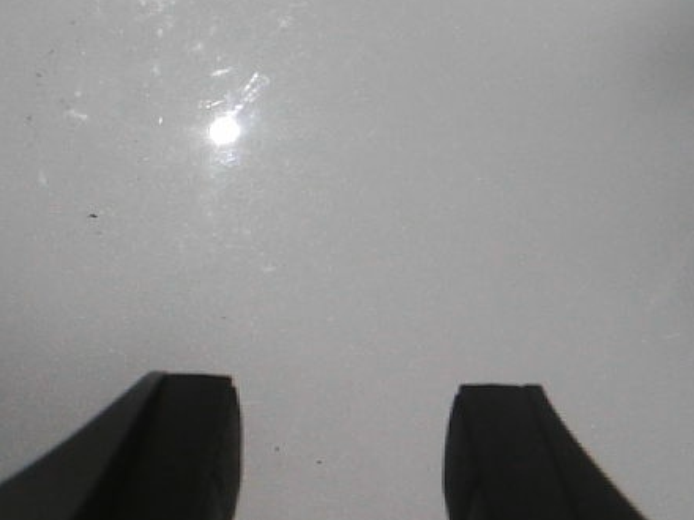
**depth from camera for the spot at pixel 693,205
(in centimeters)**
31.9

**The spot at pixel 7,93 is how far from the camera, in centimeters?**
32.2

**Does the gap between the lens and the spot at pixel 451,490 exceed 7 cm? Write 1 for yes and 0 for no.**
1

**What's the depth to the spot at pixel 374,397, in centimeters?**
28.5

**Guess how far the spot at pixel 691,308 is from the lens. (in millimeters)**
303

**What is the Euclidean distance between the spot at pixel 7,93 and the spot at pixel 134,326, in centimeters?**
11.7

